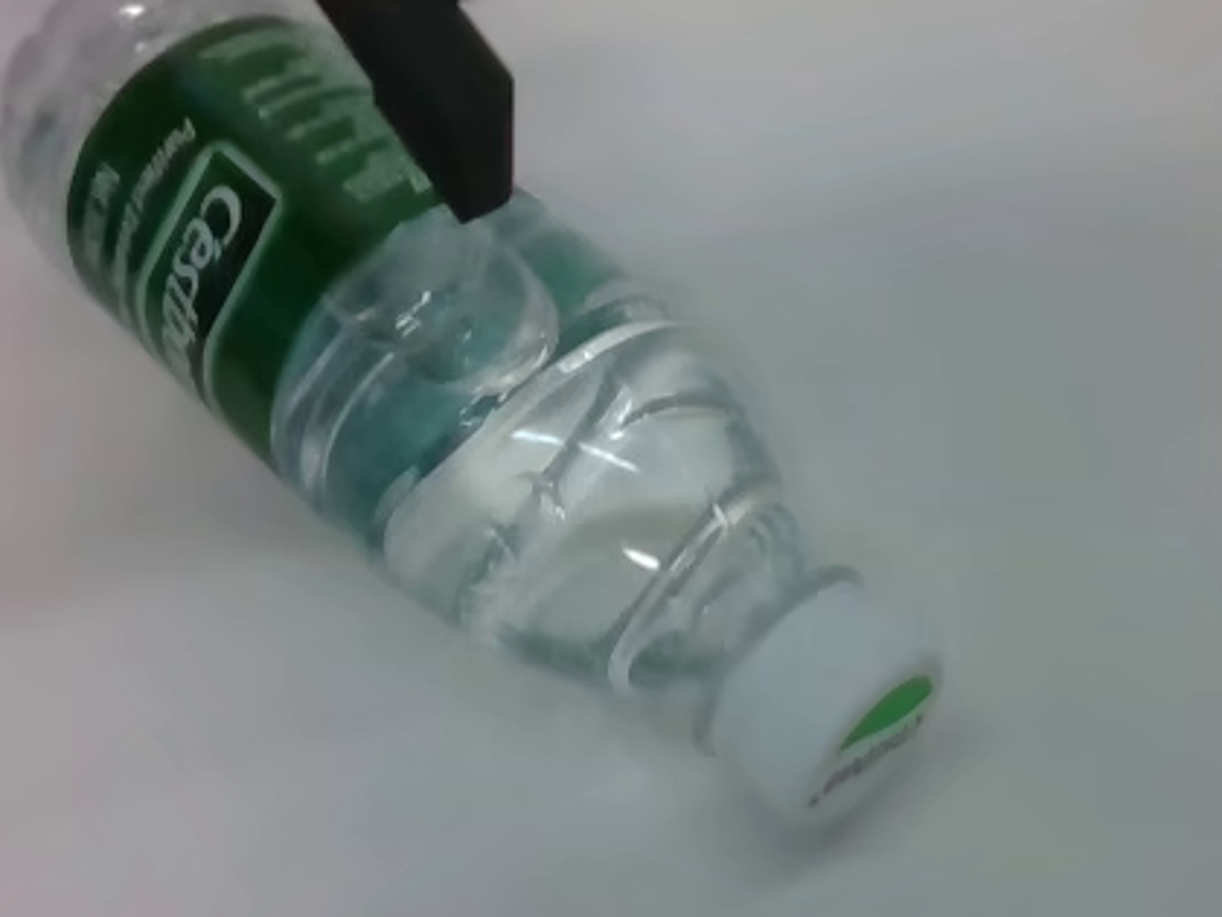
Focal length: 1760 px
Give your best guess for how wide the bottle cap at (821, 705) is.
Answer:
3.1 centimeters
